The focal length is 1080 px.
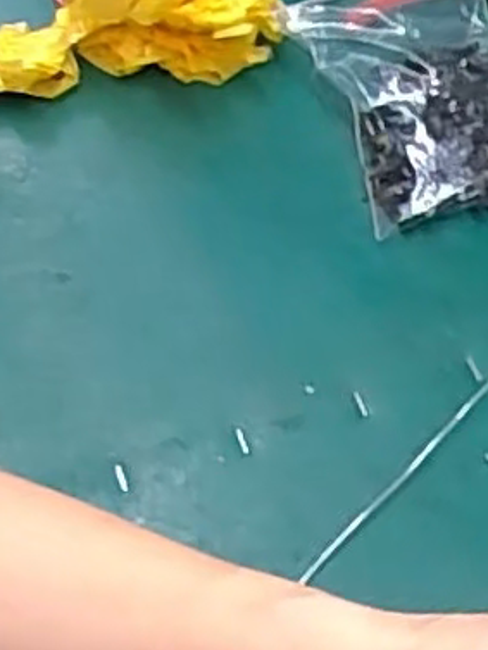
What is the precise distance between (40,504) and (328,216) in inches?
7.67

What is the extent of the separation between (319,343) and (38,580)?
0.158 m

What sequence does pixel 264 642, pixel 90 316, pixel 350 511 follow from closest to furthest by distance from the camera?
pixel 264 642 < pixel 350 511 < pixel 90 316

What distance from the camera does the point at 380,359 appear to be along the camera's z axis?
16.35 inches

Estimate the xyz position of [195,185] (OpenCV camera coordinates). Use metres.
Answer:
(-0.022, -0.063, 0.481)

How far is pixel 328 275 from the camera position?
443 mm

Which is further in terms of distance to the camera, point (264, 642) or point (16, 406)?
point (16, 406)

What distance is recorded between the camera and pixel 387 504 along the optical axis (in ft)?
1.250

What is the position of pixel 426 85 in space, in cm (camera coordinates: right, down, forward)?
(8.1, -10.6, 47.1)

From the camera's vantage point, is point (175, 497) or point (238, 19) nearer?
point (175, 497)

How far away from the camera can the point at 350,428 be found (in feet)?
1.313

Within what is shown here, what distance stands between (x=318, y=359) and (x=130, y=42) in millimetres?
196

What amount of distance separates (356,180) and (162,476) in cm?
16.5

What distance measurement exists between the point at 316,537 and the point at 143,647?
97 millimetres

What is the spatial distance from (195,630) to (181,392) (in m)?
0.128

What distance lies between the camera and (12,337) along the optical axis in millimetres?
425

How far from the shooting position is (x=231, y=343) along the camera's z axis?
1.379ft

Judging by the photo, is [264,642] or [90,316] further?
[90,316]

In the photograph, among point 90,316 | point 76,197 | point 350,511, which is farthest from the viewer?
point 76,197

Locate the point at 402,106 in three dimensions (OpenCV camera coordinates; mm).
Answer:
(69, -96, 467)

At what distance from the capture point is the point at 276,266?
446 mm

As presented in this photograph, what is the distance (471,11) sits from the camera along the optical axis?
1.727ft

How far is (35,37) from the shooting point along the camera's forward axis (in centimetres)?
51.2
